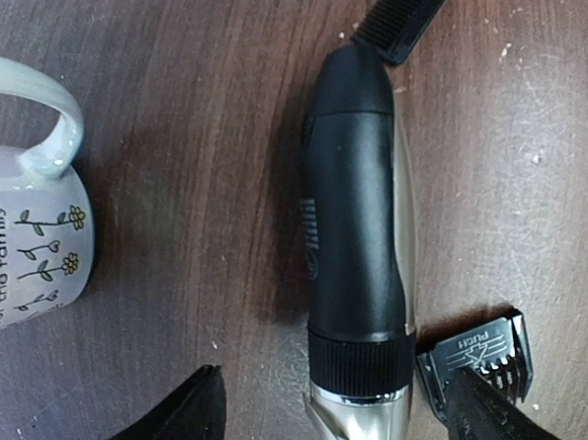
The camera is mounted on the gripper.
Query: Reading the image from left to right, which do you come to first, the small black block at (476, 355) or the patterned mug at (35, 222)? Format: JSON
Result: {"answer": "the patterned mug"}
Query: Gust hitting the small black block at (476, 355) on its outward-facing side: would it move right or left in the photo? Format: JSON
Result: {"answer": "left"}
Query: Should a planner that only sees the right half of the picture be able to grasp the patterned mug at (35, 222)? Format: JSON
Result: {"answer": "no"}
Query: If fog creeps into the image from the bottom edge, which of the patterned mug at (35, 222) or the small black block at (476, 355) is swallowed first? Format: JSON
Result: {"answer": "the small black block"}
